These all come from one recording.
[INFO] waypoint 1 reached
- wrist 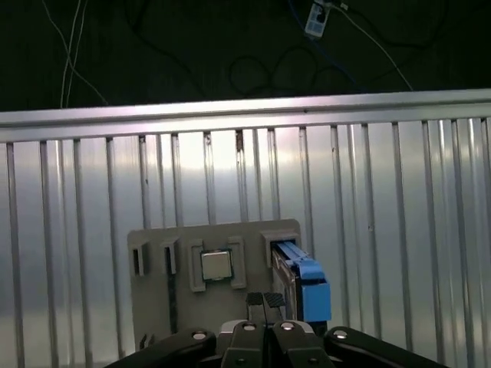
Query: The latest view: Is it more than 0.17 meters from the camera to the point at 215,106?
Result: Yes.
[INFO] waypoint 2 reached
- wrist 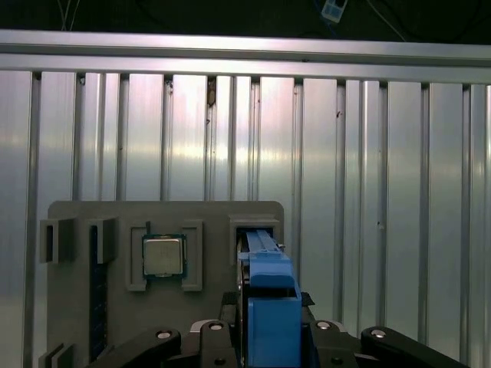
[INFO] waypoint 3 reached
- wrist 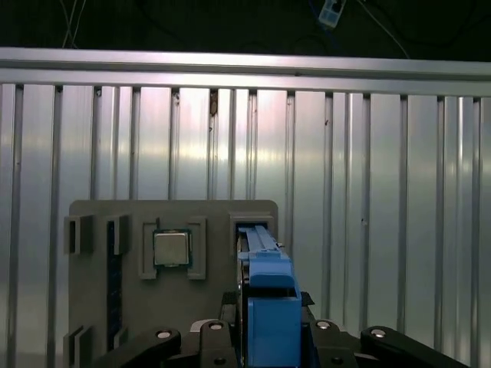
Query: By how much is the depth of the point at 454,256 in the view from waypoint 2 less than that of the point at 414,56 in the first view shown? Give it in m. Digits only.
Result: 0.969
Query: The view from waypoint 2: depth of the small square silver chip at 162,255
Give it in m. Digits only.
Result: 0.253
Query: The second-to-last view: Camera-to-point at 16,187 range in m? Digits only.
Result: 0.271
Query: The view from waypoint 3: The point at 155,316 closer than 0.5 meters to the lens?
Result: Yes.
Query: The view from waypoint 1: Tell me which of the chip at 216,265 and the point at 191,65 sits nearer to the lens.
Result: chip at 216,265
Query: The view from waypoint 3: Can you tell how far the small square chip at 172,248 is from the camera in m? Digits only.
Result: 0.288
